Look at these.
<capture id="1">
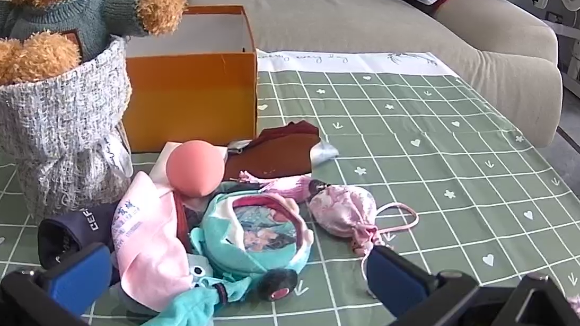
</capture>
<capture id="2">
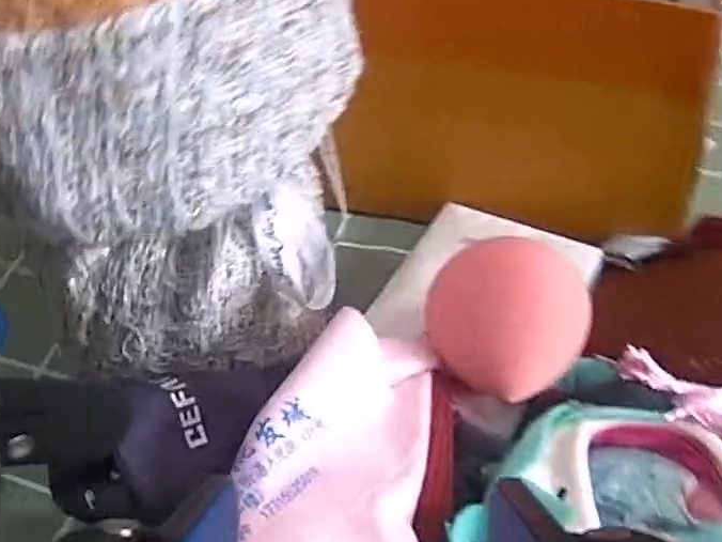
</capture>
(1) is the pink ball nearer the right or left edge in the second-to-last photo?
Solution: left
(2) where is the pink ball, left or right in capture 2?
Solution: right
